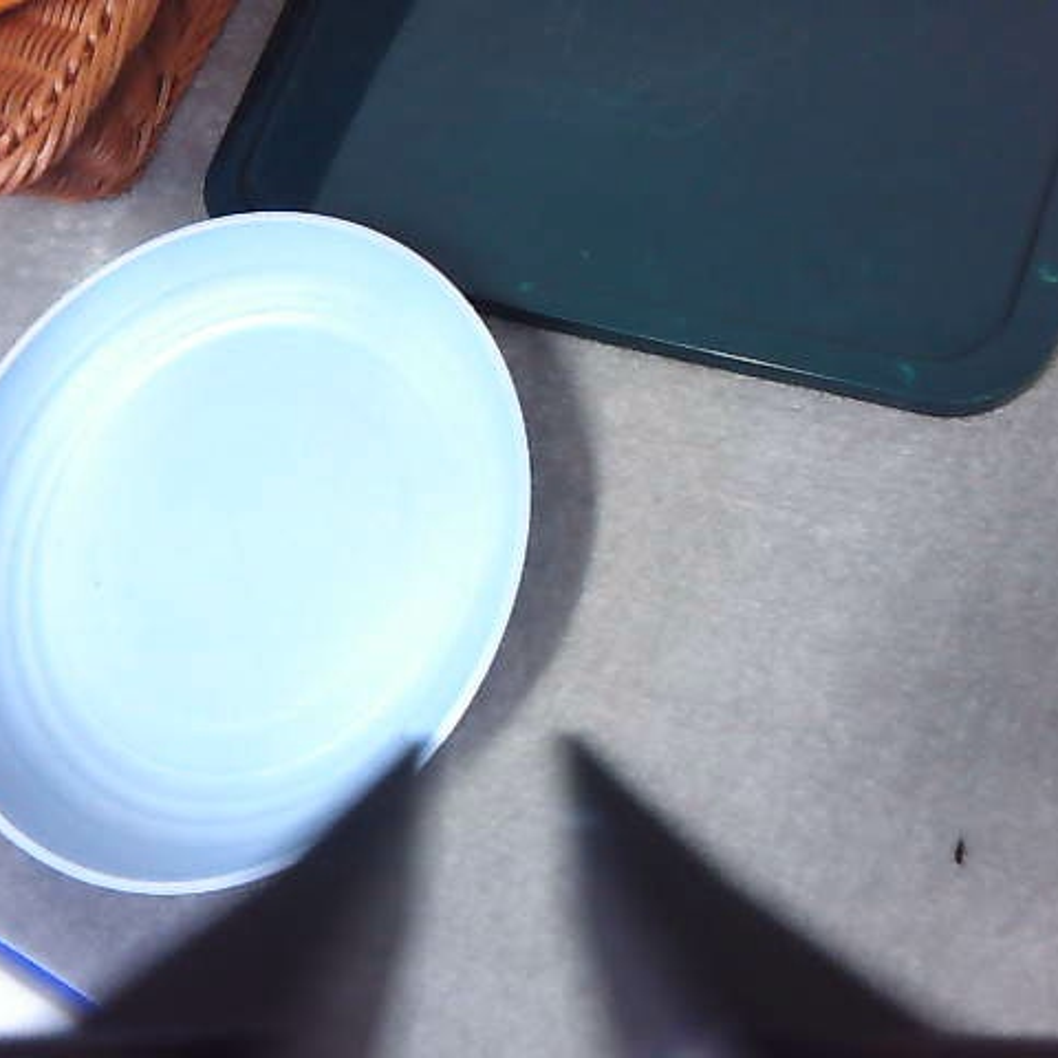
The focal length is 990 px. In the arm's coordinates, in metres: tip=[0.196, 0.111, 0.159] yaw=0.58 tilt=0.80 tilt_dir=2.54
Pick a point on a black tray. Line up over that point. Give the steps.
Black tray: at (843, 197)
Going straight down, the gripper lands at: (692, 834)
Offset right in the picture ≈ 0.052 m
Offset up in the picture ≈ 0.167 m
Picture right, in the arm's axes = (cos(yaw), sin(yaw)) = (cos(0.58), sin(0.58)) = (0.836, 0.548)
Picture up, in the arm's axes = (-sin(yaw), cos(yaw)) = (-0.548, 0.836)
Move = offset right × picture right + offset up × picture up = 0.052 × (0.836, 0.548) + 0.167 × (-0.548, 0.836) = (-0.048, 0.168) m
Target = tip + move = (0.196, 0.111) + (-0.048, 0.168) = (0.148, 0.279) m
Distance to move = √((-0.048)² + 0.168²) = 0.175 m
Lined up before moving (within 0.02 m)? 0.175 ≥ 0.02, so no
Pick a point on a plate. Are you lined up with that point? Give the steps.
Plate: at (225, 534)
Going straight down, the gripper lands at: (692, 834)
Offset right in the picture ≈ -0.139 m
Offset up in the picture ≈ 0.090 m
Picture right, in the arm's axes = (cos(yaw), sin(yaw)) = (cos(0.58), sin(0.58)) = (0.836, 0.548)
Picture up, in the arm's axes = (-sin(yaw), cos(yaw)) = (-0.548, 0.836)
Move = offset right × picture right + offset up × picture up = -0.139 × (0.836, 0.548) + 0.090 × (-0.548, 0.836) = (-0.166, -0.001) m
Target = tip + move = (0.196, 0.111) + (-0.166, -0.001) = (0.030, 0.110) m
Distance to move = √((-0.166)² + (-0.001)²) = 0.166 m
Lined up (within 0.02 m)? 0.166 ≥ 0.02, so no
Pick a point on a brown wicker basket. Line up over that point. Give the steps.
Brown wicker basket: at (49, 100)
Going straight down, the gripper lands at: (692, 834)
Offset right in the picture ≈ -0.167 m
Offset up in the picture ≈ 0.209 m
Picture right, in the arm's axes = (cos(yaw), sin(yaw)) = (cos(0.58), sin(0.58)) = (0.836, 0.548)
Picture up, in the arm's axes = (-sin(yaw), cos(yaw)) = (-0.548, 0.836)
Move = offset right × picture right + offset up × picture up = -0.167 × (0.836, 0.548) + 0.209 × (-0.548, 0.836) = (-0.254, 0.083) m
Target = tip + move = (0.196, 0.111) + (-0.254, 0.083) = (-0.058, 0.194) m
Distance to move = √((-0.254)² + 0.083²) = 0.267 m
Lined up before moving (within 0.02 m)? 0.267 ≥ 0.02, so no
